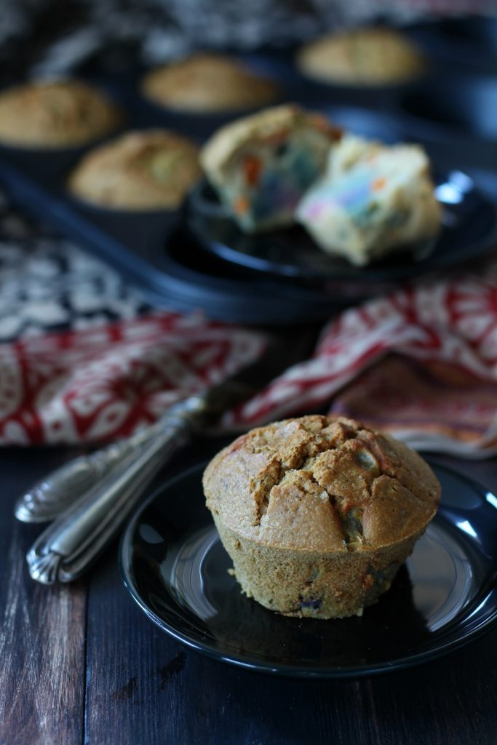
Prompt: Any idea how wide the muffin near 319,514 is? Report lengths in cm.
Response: about 6.8 cm

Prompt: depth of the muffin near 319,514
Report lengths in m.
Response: about 0.424 m

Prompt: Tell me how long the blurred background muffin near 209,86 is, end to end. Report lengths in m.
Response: about 0.082 m

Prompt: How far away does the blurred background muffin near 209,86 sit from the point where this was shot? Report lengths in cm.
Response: about 83.3 cm

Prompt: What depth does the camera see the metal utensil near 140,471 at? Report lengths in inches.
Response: about 19.9 in

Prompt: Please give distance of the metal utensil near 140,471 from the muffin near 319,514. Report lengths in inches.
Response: about 4.0 in

